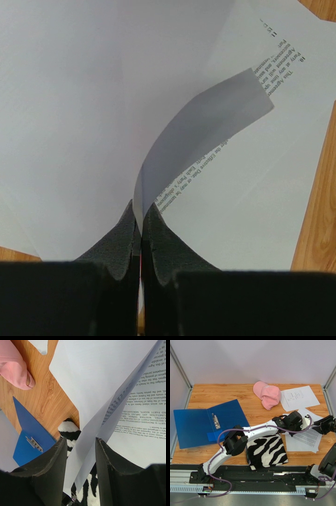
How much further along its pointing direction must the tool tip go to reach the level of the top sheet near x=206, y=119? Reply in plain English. Ignoring sideways offset, the top sheet near x=206, y=119 is ahead of the fingertips along the gripper's pointing direction by 8.2 cm.
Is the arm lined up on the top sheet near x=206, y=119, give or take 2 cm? No
